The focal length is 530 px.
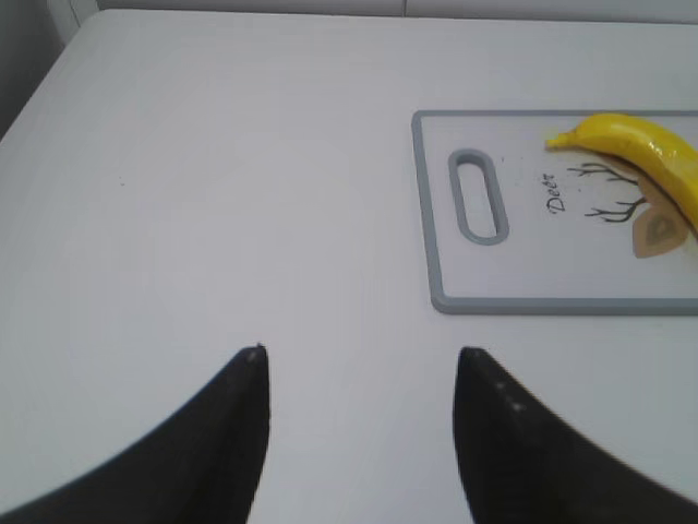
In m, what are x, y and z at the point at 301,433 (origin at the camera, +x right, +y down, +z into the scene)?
(-0.032, 0.117, 0.336)

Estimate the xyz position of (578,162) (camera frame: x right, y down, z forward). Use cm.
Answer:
(20.3, -7.5, 48.3)

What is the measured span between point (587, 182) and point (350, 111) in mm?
231

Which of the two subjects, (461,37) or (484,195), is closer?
(484,195)

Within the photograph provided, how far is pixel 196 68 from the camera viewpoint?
1.916 feet

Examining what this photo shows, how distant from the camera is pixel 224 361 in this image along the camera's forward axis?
1.202 ft

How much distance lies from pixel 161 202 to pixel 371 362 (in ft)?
0.756

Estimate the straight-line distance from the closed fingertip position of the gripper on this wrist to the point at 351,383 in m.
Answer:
0.244

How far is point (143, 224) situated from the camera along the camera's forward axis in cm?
44.4

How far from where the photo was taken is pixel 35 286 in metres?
0.405

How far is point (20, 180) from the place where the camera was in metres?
0.477

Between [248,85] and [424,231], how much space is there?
0.870ft

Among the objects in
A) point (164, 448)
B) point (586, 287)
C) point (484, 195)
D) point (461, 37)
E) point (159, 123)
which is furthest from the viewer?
point (461, 37)

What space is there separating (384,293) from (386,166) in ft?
0.454

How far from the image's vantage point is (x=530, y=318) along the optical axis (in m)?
0.391

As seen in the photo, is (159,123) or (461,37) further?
(461,37)

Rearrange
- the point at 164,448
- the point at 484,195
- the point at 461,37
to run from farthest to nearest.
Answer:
the point at 461,37 > the point at 484,195 > the point at 164,448

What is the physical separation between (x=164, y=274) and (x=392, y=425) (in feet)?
0.675

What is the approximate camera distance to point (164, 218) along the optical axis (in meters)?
0.447

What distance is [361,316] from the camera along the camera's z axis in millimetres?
389

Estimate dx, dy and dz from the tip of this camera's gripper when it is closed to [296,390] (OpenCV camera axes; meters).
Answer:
(-0.039, 0.063, 0.234)

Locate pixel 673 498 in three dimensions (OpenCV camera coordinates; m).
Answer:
(0.039, 0.031, 0.066)

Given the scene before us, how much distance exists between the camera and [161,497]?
2.58 inches

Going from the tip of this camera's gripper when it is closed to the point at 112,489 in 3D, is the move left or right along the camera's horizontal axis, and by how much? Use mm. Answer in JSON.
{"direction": "left", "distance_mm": 32}

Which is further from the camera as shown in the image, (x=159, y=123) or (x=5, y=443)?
(x=159, y=123)

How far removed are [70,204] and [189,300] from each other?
0.501 feet

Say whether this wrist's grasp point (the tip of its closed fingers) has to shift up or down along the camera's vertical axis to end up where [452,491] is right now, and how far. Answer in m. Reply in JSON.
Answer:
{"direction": "down", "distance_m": 0.111}
